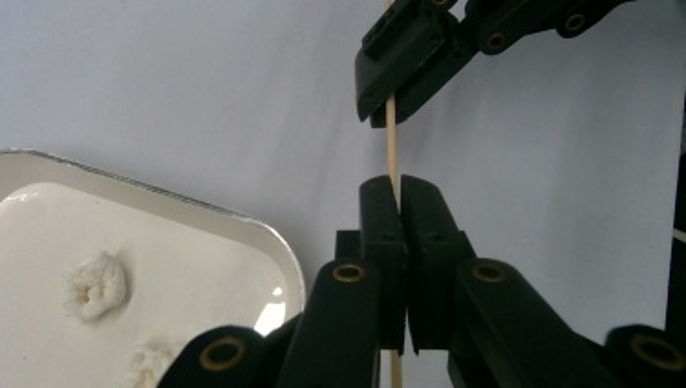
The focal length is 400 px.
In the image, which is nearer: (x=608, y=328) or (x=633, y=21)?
(x=608, y=328)

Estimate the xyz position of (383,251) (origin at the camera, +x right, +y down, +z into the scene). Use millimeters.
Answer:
(8, 11, 76)

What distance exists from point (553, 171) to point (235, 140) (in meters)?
0.13

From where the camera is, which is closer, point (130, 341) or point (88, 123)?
point (130, 341)

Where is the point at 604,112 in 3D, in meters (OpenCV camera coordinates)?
(0.111, -0.035, 0.164)

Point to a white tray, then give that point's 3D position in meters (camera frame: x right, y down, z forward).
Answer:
(244, 233), at (-0.037, 0.015, 0.152)

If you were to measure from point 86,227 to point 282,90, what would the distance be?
3.91 inches

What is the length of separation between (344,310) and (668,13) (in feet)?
0.70

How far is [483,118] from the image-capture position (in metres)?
0.17

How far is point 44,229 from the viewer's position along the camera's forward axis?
16.6cm

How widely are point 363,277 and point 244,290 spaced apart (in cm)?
9.6

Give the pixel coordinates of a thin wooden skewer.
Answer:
(392, 141)

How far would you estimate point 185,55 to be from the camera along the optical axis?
0.619 feet

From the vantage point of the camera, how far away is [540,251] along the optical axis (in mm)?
150

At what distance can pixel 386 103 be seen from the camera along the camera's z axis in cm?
13.1

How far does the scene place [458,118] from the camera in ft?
0.55

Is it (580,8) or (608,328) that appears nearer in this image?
(580,8)

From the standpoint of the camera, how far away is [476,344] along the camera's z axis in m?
0.06

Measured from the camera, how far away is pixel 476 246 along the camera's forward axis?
0.15m
